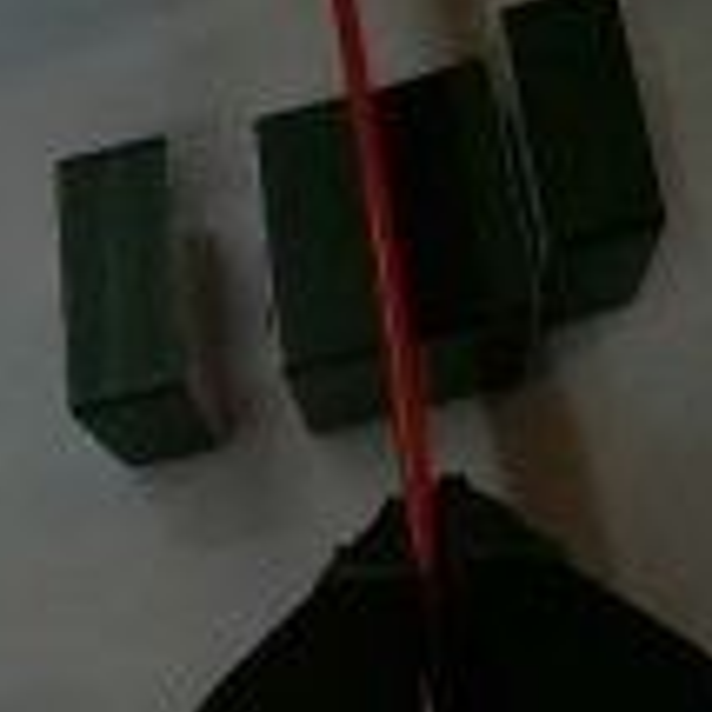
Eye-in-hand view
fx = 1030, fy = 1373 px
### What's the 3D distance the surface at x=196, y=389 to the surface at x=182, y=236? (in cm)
2.1

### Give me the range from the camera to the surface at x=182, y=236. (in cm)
18.2

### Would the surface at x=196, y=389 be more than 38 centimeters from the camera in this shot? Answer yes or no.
no

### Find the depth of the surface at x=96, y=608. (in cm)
19.4

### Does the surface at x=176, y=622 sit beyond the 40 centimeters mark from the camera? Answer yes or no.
no

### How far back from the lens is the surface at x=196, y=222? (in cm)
19.7

